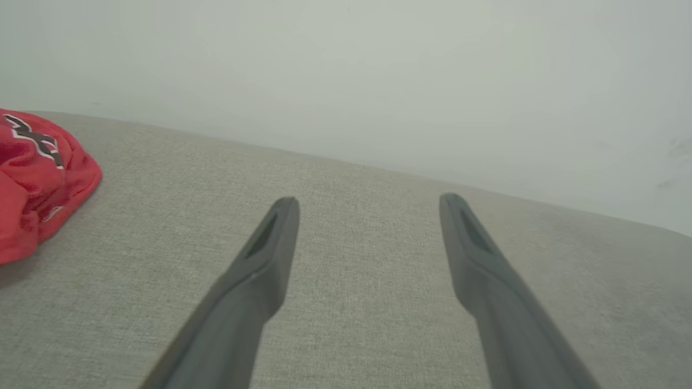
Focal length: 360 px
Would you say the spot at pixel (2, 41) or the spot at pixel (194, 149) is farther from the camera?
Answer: The spot at pixel (2, 41)
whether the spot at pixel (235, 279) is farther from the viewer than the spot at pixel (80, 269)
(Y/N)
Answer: N
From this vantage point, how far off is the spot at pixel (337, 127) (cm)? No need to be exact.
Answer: 64 centimeters
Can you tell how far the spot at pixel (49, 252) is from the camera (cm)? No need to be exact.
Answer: 26 centimeters
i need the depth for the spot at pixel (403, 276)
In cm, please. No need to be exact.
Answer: 30 centimeters
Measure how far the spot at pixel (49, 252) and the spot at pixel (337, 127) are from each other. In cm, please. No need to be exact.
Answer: 45 centimeters
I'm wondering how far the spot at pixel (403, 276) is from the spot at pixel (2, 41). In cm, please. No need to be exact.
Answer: 73 centimeters
